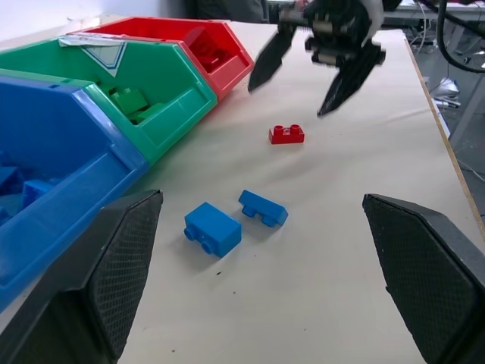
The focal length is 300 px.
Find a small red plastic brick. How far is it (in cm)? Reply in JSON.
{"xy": [280, 136], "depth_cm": 27.6}
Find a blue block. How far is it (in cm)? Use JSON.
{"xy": [214, 229], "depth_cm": 17.9}
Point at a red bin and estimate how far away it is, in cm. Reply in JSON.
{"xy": [209, 42], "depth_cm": 34.6}
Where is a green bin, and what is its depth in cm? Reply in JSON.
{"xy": [157, 95], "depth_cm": 30.0}
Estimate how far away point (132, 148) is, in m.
0.196
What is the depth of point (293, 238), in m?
0.193
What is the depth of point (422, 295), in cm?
7.0
